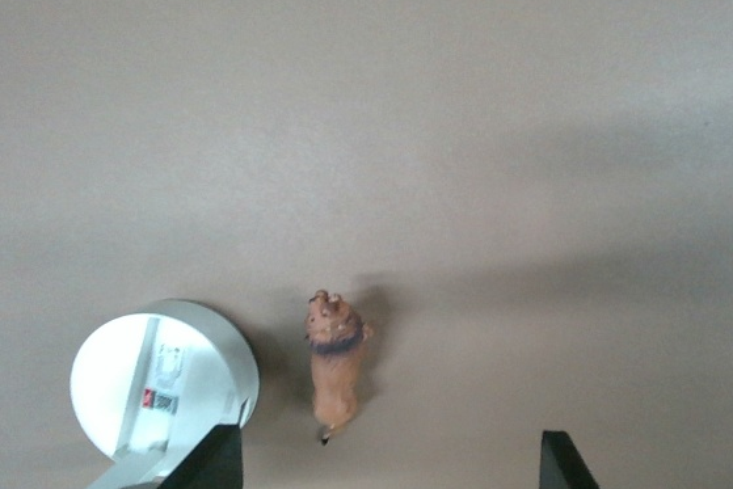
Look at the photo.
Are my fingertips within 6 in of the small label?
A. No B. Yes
A
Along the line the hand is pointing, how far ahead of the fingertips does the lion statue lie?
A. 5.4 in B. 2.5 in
A
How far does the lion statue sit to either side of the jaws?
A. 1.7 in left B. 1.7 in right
A
